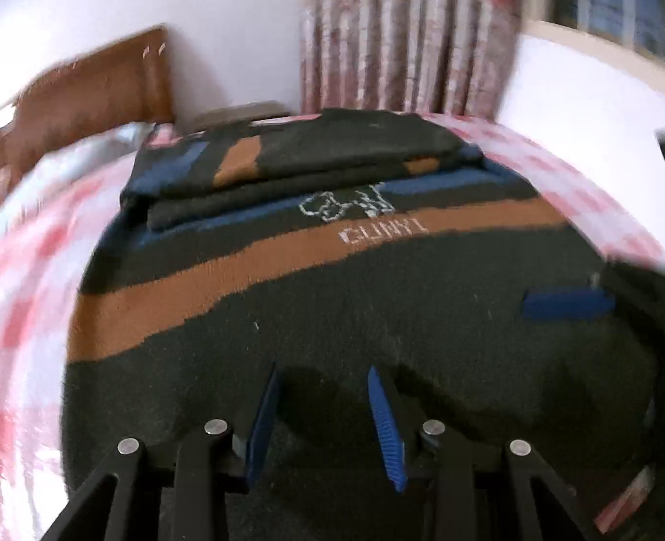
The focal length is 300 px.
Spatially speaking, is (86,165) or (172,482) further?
(86,165)

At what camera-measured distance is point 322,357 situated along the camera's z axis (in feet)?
0.41

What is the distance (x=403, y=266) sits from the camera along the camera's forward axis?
0.17 m

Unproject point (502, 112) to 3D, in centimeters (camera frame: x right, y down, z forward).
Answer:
(40.7, -38.7, 55.9)

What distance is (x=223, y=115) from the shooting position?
1359mm

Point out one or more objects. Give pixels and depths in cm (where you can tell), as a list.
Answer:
- dark knitted sweater (379, 302): 14.6 cm
- window (631, 7)
- pink-and-white check sheet (6, 341)

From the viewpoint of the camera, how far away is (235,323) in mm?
135

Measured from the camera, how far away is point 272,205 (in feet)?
0.69

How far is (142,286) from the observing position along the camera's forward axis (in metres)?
0.15

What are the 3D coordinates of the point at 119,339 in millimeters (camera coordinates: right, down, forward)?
(-111, 34, 124)

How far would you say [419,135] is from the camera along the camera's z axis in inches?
11.48

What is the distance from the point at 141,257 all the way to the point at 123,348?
7.2 cm

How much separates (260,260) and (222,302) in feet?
0.12

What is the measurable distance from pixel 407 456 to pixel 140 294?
158 mm

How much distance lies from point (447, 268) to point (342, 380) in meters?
0.09

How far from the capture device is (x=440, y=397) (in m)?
0.11

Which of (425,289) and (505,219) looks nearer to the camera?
(425,289)
